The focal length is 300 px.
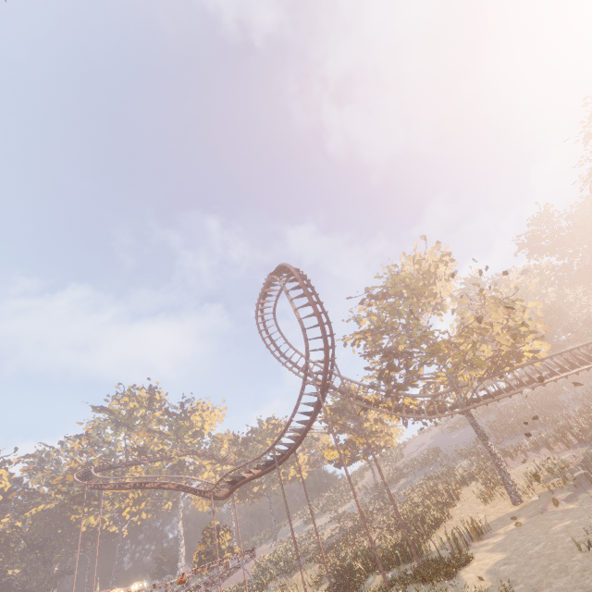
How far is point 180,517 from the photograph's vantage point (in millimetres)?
60281

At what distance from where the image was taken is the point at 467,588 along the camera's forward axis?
1120cm

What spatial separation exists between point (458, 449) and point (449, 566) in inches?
1396

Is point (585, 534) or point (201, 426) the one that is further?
point (201, 426)

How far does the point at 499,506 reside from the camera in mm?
21438

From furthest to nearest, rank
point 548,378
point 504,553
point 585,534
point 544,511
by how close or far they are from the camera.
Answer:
point 548,378
point 544,511
point 504,553
point 585,534

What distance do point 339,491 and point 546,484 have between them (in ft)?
163

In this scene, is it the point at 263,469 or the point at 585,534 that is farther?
the point at 263,469

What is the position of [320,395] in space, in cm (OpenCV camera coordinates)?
(159, 645, 1919)

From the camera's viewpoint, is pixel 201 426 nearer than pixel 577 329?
No

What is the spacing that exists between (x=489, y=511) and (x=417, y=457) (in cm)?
3632

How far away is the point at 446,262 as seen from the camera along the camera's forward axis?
27344 millimetres

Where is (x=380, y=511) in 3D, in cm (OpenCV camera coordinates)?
(1057, 2698, 3697)

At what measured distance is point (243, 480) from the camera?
2455 centimetres

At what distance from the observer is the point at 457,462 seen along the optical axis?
3912 cm

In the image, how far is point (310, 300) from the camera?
20.9 metres

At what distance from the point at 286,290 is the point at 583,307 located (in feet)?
226

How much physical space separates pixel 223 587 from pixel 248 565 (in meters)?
5.75

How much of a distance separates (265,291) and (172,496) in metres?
66.0

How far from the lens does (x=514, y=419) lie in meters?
41.6

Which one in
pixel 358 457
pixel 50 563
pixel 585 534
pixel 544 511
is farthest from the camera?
pixel 50 563

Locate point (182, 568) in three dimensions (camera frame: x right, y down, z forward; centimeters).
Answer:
(-2102, 5053, 5491)

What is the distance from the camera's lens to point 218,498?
28.6 metres
